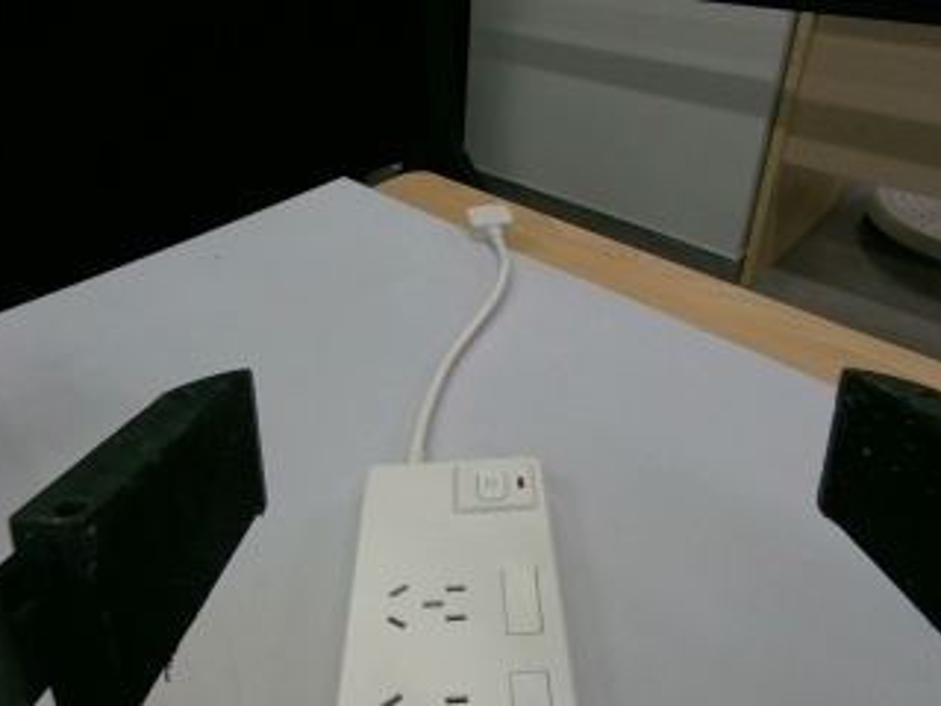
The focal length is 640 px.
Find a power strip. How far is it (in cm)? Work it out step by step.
Location: (457, 639)
Edges: (354, 582), (557, 582)
Apparent size = 557 - 354 = 203 px
Real size ≈ 8.3 cm
Depth = focal length * real size / apparent size = 640 * 8.3 / 203 = 26.2 cm
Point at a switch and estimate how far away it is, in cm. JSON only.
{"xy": [521, 601], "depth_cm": 25.2}
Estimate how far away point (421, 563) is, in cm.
26.9
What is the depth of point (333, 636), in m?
0.270
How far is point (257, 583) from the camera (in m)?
0.292
